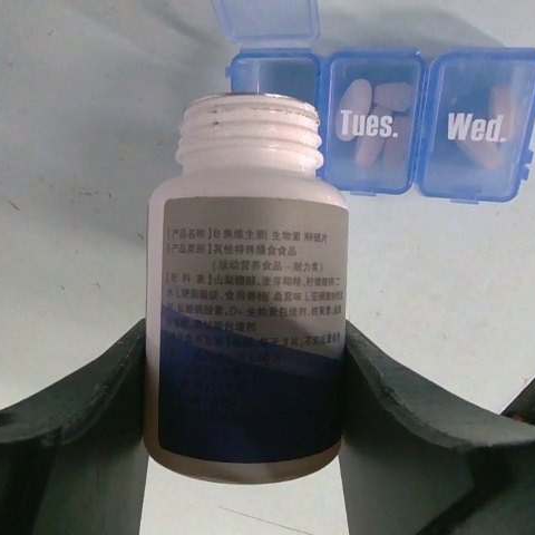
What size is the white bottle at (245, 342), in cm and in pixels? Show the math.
Physical span ~ 8.2 cm
Edge pixels: (242, 482), (251, 95)
Span in pixels = sqrt((251 - 242)**2 + (482 - 95)**2) = 387 px
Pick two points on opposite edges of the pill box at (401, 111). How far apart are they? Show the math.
Physical span ~ 8.8 cm
Edge pixels: (227, 72), (529, 140)
Span in pixels = sqrt((529 - 227)**2 + (140 - 72)**2) = 310 px
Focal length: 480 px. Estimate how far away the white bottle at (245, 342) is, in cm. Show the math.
Distance = focal length * physical span / span in pixels = 480 * 8.2 / 387 = 10.2 cm
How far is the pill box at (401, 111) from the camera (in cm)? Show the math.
Distance = focal length * physical span / span in pixels = 480 * 8.8 / 310 = 13.6 cm
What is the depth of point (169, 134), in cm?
17.8
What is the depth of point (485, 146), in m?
0.132
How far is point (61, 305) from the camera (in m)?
0.228
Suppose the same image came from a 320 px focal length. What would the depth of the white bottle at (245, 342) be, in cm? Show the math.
Distance = focal length * physical span / span in pixels = 320 * 8.2 / 387 = 6.8 cm
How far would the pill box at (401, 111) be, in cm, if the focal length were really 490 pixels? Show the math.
Distance = focal length * physical span / span in pixels = 490 * 8.8 / 310 = 13.9 cm
